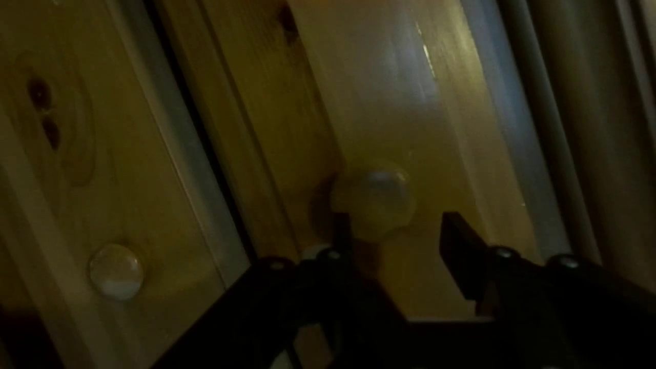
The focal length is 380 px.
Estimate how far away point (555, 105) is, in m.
0.23
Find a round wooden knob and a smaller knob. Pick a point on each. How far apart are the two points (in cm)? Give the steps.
Round wooden knob: pixel (376, 197), depth ~ 17.7 cm
Smaller knob: pixel (116, 271), depth ~ 28.2 cm
Offset in the image plane ~ 19.1 cm
Depth offset = 28.2 - 17.7 = 10.5 cm
Straight-line distance = sqrt(offset in the image plane**2 + depth offset**2) = sqrt(19.1**2 + 10.5**2) = 21.8 cm
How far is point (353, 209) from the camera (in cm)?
17.7
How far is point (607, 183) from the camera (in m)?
0.22
